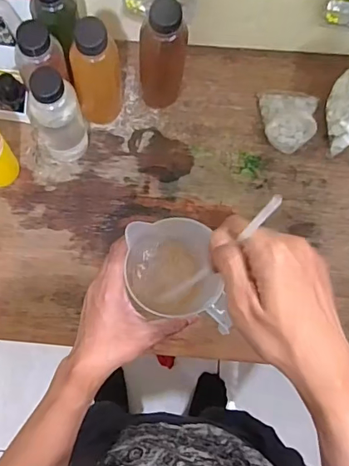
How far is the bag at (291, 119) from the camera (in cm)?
74.5
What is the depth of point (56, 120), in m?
0.651
